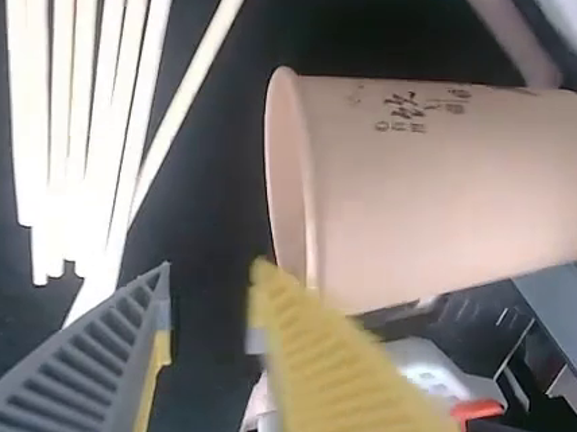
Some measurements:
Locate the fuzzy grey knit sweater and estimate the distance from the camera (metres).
The camera can't see the fuzzy grey knit sweater from here.
